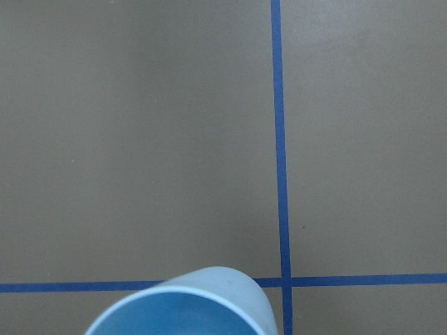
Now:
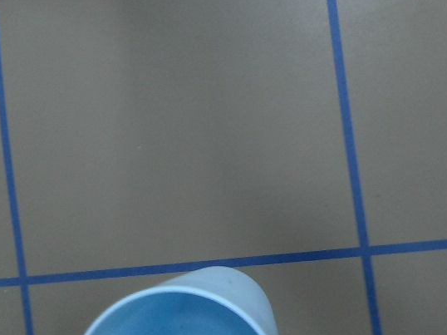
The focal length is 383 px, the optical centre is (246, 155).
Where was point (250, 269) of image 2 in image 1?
hidden
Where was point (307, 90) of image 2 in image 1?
[244, 116]
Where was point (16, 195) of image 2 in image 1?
out of view
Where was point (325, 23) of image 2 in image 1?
[268, 52]
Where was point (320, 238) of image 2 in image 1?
[243, 266]
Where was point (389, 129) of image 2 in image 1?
[320, 163]
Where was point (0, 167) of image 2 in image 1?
out of view
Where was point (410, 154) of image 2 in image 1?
[339, 189]
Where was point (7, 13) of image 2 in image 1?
out of view
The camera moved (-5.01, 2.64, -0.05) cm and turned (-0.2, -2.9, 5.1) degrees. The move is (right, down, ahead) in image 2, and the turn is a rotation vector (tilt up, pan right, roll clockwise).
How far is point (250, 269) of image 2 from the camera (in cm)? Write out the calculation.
Same point in image 1: hidden, so can't triangulate
Depth by eye: about 41.8 cm
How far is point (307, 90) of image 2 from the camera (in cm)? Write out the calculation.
Same point in image 1: (244, 116)
Lens distortion: small
Without the rotation = (244, 116) rotated by (0.2, 2.9, -5.1) degrees = (260, 114)
Parallax in x = 260 - 307 = -47 px
Pixels from centre = 260 - 246 = 14 px
Depth = (focal length * move right - pixels from centre * move ahead) / parallax = (383 * (-5.01) - 14 * (-0.05)) / (-47) = (-1918.83 - (-0.7)) / (-47) = -1918.13 / (-47) = 40.8 cm
